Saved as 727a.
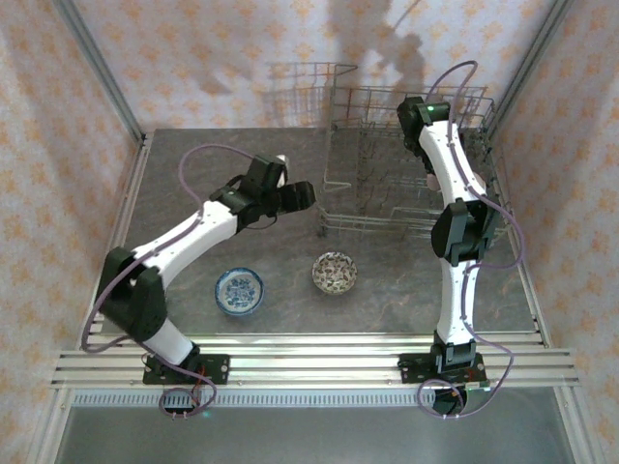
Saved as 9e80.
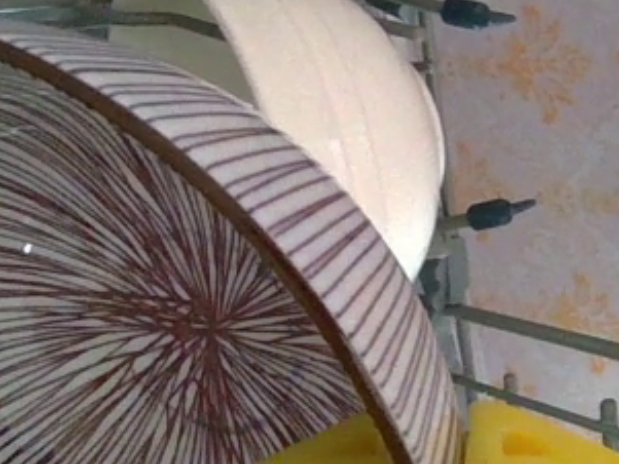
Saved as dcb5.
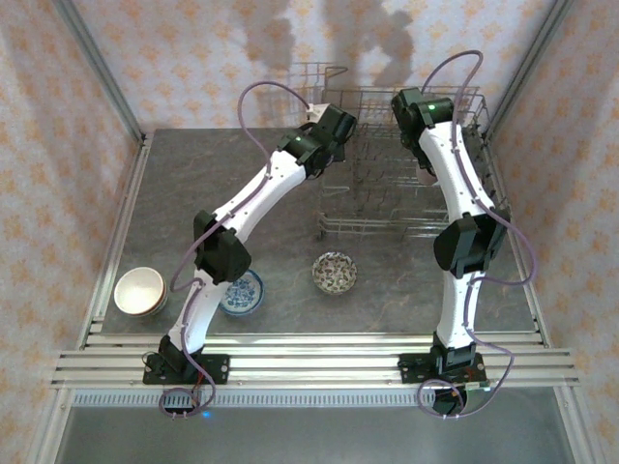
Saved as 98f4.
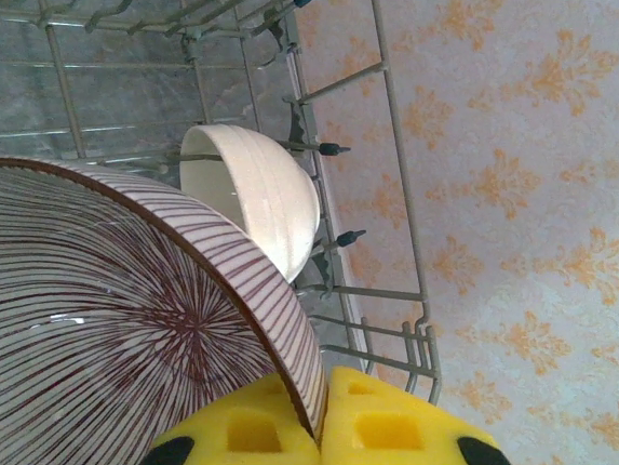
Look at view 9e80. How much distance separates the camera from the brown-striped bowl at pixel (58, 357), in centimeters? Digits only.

14.6

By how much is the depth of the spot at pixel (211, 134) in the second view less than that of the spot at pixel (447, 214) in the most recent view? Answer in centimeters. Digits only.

32.1

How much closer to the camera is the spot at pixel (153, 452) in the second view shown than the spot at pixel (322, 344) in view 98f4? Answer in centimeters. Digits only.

27.3

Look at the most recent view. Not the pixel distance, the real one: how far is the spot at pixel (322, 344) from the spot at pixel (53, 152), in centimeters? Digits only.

28.0

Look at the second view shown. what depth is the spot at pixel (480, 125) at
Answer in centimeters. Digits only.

42.3

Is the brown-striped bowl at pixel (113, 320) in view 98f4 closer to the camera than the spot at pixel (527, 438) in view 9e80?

No

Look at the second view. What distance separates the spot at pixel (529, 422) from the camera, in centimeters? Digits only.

8.5

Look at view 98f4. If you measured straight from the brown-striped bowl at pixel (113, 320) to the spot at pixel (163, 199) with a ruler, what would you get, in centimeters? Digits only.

7.6

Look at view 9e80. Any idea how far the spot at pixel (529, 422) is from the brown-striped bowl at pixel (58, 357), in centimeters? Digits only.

8.9

